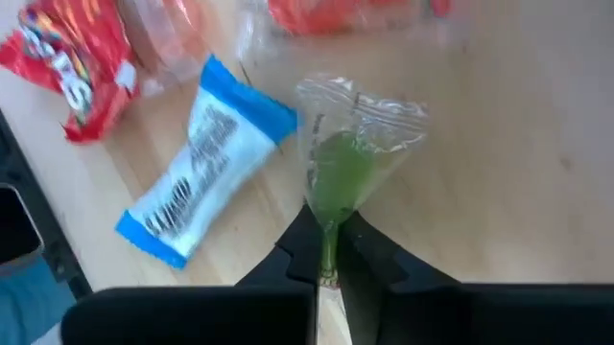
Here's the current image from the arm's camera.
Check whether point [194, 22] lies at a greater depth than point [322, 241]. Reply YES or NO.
YES.
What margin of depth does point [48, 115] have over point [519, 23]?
Approx. 82 mm.
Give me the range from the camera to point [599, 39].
Approx. 73 mm.
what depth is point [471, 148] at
Approx. 88 mm.
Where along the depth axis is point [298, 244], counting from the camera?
Approx. 75 mm.
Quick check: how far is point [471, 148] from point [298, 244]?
Approx. 56 mm.
